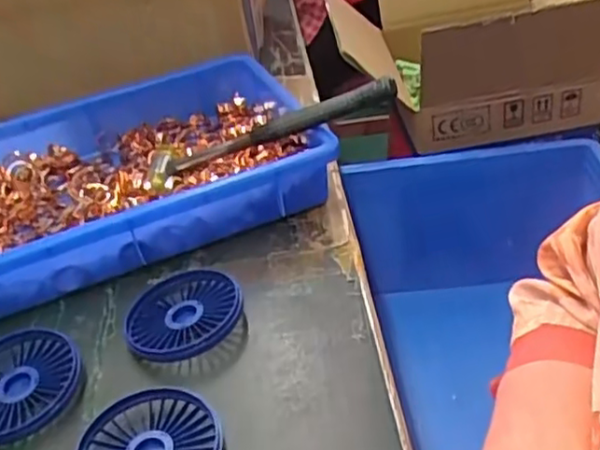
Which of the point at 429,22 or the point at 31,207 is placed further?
the point at 429,22

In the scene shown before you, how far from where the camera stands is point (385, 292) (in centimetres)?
99.4

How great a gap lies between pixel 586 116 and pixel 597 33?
0.133 m

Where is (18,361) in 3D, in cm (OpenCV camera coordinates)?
(-19.9, 9.7, 46.5)

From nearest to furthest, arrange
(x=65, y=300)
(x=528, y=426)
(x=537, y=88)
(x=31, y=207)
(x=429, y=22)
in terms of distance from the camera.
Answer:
(x=528, y=426) → (x=65, y=300) → (x=31, y=207) → (x=537, y=88) → (x=429, y=22)

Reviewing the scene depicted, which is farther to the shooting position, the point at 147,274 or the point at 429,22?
the point at 429,22

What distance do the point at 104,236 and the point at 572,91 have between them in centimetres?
71.9

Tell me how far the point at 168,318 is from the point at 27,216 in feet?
0.689

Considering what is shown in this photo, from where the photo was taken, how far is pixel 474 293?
991 mm

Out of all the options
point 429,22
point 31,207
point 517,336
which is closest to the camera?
point 517,336

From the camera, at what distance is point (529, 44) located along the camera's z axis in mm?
874

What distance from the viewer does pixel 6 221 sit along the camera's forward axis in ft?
1.971

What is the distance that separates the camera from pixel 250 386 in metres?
0.442

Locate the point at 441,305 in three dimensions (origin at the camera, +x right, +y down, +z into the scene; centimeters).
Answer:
(20.6, 11.7, 96.7)

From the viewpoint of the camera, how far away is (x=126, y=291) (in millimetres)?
530

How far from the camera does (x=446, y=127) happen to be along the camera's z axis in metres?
0.946

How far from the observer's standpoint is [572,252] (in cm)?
33.5

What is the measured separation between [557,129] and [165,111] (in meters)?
0.583

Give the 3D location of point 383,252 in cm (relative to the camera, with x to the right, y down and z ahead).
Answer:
(12.0, 4.0, 96.3)

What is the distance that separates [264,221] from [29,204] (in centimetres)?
22.9

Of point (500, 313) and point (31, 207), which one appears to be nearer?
point (31, 207)

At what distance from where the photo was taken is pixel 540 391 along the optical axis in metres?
0.299

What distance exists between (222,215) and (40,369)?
0.179 metres
